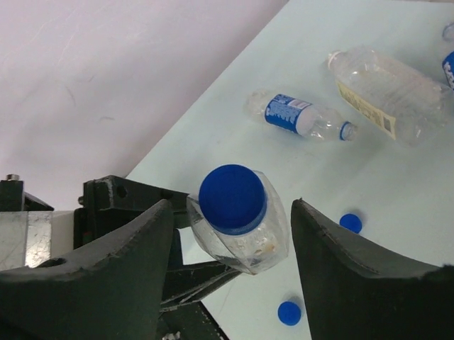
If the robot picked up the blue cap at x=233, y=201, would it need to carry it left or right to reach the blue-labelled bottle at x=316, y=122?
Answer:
right
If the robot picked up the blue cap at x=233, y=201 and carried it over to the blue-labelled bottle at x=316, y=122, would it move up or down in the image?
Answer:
up
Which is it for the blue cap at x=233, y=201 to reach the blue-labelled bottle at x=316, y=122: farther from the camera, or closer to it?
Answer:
farther
